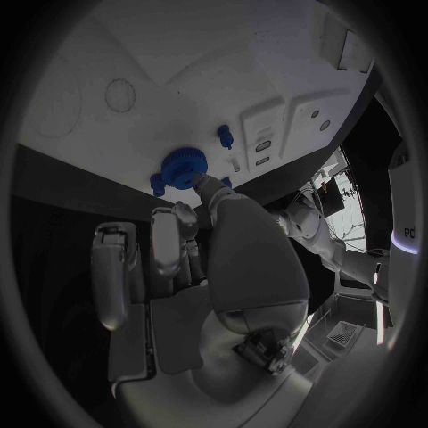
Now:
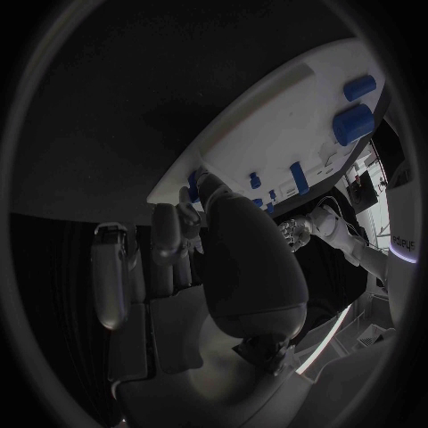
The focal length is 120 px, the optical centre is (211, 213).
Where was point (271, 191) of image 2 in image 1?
[222, 127]
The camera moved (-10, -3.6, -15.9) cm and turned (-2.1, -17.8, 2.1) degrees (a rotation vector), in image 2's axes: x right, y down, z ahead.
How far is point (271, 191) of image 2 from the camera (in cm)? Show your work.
In image 1: (222, 127)
Lens distortion: too large to triangulate
Depth by eye ≈ 26.2 cm
